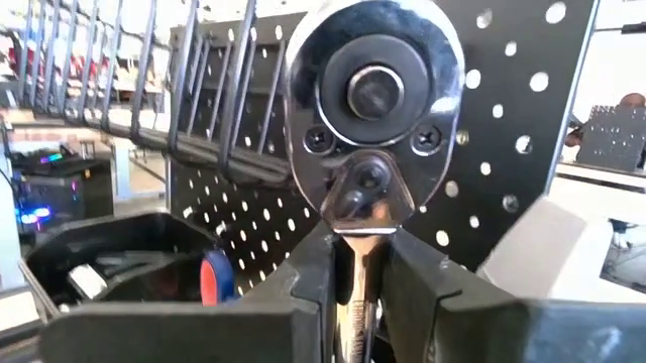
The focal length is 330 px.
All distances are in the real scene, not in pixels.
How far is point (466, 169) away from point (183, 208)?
0.868 feet

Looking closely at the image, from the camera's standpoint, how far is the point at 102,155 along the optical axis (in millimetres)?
2385

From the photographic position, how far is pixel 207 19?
255 millimetres

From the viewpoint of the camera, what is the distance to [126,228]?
28.6 cm

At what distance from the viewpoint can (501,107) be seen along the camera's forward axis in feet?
0.447

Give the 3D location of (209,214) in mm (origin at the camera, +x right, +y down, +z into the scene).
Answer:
(-99, 30, 288)

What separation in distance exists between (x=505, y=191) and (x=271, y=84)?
150mm

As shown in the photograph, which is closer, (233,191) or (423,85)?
(423,85)

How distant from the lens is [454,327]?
57mm

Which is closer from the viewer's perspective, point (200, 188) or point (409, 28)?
point (409, 28)

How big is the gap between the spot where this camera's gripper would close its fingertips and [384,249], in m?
0.018

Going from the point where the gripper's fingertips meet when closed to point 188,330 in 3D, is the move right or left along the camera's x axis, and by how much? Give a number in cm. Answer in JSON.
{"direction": "left", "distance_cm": 2.5}

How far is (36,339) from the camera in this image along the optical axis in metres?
0.452

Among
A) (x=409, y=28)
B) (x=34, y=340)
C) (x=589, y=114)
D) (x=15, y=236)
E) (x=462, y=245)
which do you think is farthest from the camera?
(x=589, y=114)

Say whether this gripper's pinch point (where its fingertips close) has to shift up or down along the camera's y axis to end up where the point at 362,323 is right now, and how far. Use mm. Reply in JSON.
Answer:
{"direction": "down", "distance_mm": 24}

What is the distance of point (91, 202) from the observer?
216.1 centimetres

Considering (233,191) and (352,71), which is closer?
(352,71)

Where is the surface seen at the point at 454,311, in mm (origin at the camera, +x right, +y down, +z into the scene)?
(23, 23, 56)

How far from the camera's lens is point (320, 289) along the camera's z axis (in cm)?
6.3

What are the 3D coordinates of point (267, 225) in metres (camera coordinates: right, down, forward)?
(-0.039, 0.032, 0.239)

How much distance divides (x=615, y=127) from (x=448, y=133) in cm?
319.2

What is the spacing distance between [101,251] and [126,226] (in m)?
0.027

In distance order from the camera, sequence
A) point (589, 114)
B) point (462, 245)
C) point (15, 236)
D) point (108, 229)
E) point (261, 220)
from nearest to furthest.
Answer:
point (462, 245)
point (261, 220)
point (108, 229)
point (15, 236)
point (589, 114)

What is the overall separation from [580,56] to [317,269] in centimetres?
12.6

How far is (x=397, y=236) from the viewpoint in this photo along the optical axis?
0.090 m

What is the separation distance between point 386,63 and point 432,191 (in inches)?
1.35

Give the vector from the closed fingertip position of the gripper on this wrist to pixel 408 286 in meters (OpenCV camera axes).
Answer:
(0.010, 0.006, -0.032)
